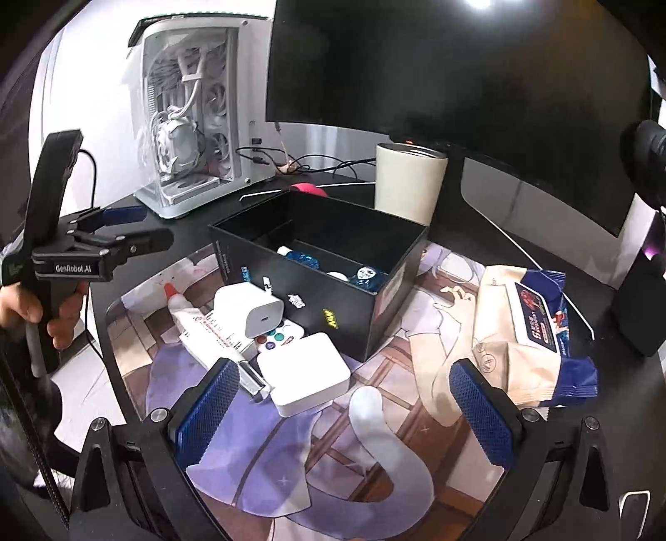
dist point (383, 196) to point (306, 413)? Answer in mm. Leave out the unit.
239
Is point (495, 479) or point (383, 196) the nearer one?
point (495, 479)
which one is more distant point (260, 137) or point (417, 112)
point (260, 137)
Point (455, 372) nearer to the lens than point (306, 413)? Reply YES or NO.
YES
Point (257, 240) is how far from the camera? Answer in mm. Leave out the unit.
272
